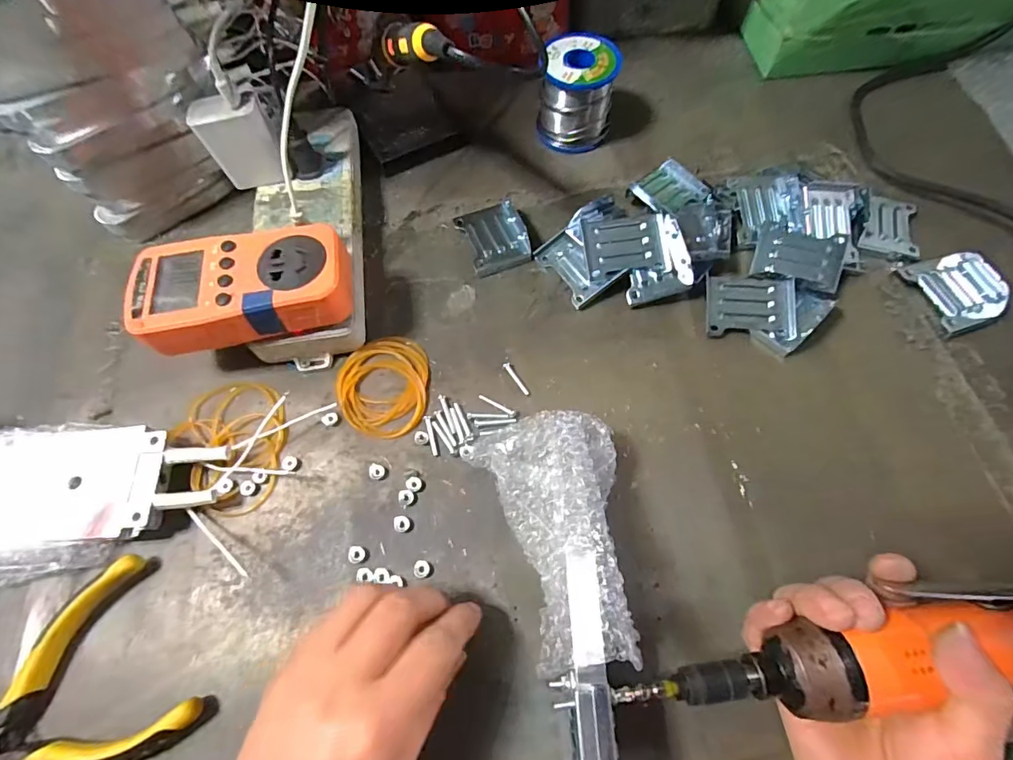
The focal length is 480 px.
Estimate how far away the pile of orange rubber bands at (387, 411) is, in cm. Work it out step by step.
Endpoints: (385, 338), (385, 439)
Real span: about 6.9 cm
Apparent span = 439 - 338 = 101 px
Depth = focal length * real span / apparent span = 480 * 6.9 / 101 = 32.8 cm
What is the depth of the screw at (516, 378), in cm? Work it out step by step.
Endpoints: (504, 362), (530, 396)
Real span: about 2.9 cm
Apparent span = sqrt((530 - 504)^2 + (396 - 362)^2) = 43 px
Depth = focal length * real span / apparent span = 480 * 2.9 / 43 = 32.4 cm
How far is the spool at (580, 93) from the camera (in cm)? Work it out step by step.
Endpoints: (586, 32), (571, 153)
Real span: about 10.6 cm
Apparent span = sqrt((586 - 571)^2 + (153 - 32)^2) = 122 px
Depth = focal length * real span / apparent span = 480 * 10.6 / 122 = 41.7 cm
